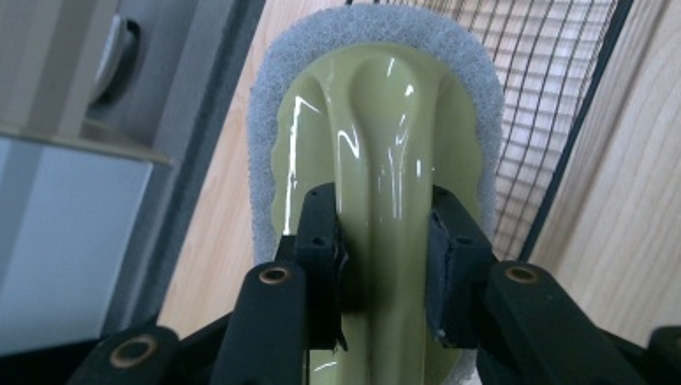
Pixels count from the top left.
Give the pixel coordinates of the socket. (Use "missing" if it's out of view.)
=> missing
What's the depth of the surface at <37, 106> in this frame? Use cm. Answer in a sentence.
=> The distance between the lens and the surface at <37, 106> is 104.6 cm.
Any pale green scrubber in view? (yes/no)
=> yes
Say the depth of the surface at <317, 222>. Use cm. Answer in a sentence.
=> The range from the camera to the surface at <317, 222> is 8.3 cm.
